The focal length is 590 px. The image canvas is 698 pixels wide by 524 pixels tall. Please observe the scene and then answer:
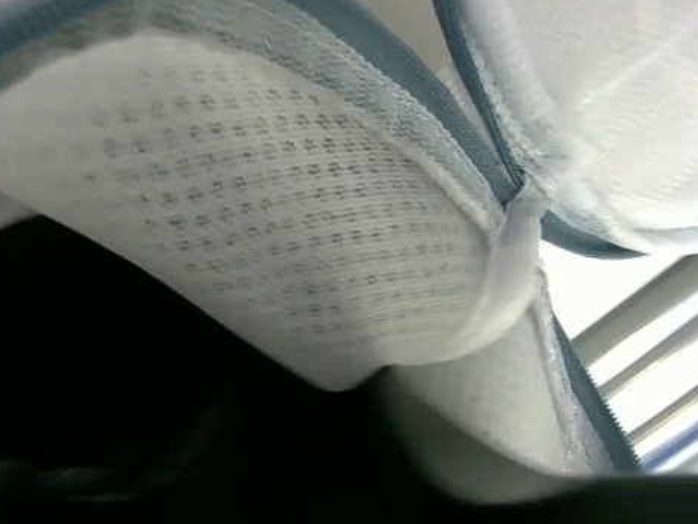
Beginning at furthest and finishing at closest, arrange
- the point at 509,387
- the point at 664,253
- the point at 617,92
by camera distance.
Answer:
1. the point at 664,253
2. the point at 617,92
3. the point at 509,387

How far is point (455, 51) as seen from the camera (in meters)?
0.129

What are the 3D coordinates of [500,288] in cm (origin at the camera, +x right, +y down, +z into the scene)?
(3.0, 0.5, 12.1)

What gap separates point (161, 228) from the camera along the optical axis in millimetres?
96

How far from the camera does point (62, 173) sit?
91mm

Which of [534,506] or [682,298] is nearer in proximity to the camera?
[534,506]

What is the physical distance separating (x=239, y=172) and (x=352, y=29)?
0.116ft

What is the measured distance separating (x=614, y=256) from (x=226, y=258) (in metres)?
0.118

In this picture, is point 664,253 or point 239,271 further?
point 664,253

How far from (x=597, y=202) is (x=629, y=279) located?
35mm

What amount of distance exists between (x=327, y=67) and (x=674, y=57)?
0.091 m

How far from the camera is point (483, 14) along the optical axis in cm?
12.6

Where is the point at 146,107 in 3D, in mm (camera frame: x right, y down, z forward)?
(-32, -25, 93)

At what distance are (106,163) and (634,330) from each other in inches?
6.42

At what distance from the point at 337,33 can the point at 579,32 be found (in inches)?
2.40

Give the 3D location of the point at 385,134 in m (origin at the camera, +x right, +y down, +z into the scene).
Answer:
(0.006, -0.023, 0.109)

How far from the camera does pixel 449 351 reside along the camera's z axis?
118 mm

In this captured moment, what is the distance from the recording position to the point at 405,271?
0.368 feet

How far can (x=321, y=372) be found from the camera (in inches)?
4.52

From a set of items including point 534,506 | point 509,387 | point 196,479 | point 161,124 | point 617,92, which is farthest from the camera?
point 617,92

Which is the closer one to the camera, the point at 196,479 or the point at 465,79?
the point at 196,479

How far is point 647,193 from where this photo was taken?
0.524ft

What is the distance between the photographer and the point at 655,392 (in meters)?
0.203
